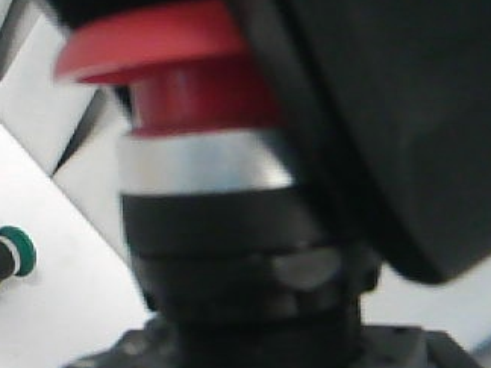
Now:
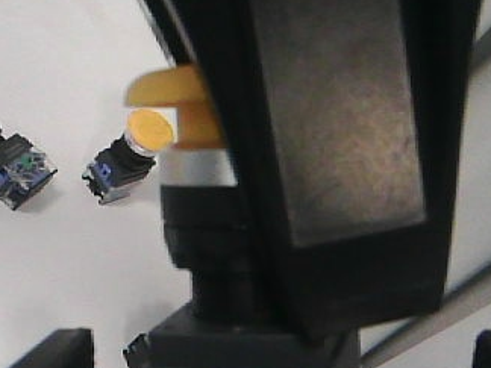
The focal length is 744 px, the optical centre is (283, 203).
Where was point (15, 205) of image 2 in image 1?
out of view
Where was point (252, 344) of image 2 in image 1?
moved
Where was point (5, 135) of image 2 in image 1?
out of view
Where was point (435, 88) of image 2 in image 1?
moved
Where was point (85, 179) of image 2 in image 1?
out of view
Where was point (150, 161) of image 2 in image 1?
out of view
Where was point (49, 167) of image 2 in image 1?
out of view
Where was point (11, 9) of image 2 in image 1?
out of view
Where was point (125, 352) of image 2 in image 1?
out of view
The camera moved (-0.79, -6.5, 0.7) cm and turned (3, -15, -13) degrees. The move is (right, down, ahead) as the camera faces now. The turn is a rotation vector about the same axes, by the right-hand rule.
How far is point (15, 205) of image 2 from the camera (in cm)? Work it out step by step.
Same point in image 1: out of view, so can't triangulate
Depth by eye: about 52.8 cm
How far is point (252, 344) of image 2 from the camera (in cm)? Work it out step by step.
Same point in image 1: it moved, so can't triangulate
Depth by eye: about 11.3 cm
